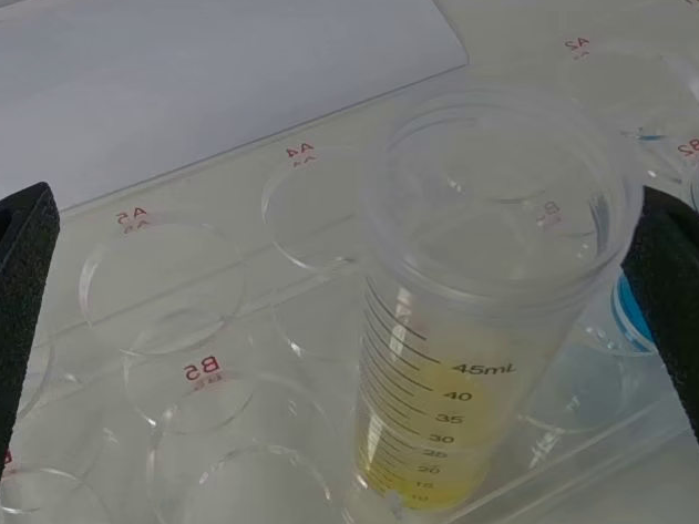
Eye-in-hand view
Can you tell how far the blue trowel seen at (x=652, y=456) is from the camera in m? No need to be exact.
not in the image
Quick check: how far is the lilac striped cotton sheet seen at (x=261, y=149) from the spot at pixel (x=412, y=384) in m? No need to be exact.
lilac striped cotton sheet not visible
